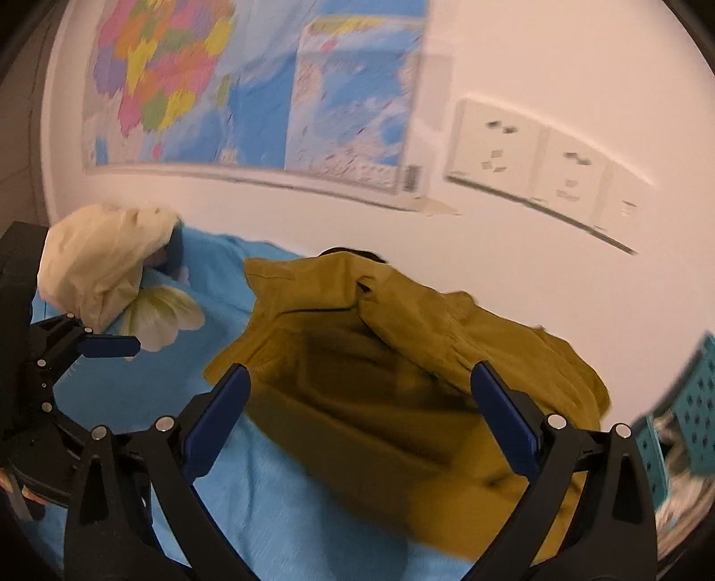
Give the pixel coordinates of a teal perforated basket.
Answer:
(697,411)

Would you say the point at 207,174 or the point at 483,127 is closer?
the point at 483,127

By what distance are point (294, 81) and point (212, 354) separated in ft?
1.007

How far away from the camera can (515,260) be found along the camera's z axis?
0.892 ft

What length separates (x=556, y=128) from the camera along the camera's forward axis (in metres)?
0.176

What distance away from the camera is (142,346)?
241 mm

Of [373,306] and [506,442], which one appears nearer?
[506,442]

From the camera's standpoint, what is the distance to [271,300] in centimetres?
21.9

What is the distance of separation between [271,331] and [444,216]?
20.7 centimetres

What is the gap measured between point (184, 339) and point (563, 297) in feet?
1.472

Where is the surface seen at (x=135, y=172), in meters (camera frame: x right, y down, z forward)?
(-0.448, -0.239, 0.377)

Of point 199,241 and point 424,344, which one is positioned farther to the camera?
point 199,241

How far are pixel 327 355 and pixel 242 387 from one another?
0.368 ft

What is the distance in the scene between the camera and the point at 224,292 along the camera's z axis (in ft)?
1.140

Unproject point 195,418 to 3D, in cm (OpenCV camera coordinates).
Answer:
(-5.0, 3.9, 6.7)

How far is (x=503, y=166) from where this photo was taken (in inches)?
8.86

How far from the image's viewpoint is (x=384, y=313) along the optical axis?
7.89 inches

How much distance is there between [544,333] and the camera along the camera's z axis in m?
0.259

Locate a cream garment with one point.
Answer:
(103, 268)
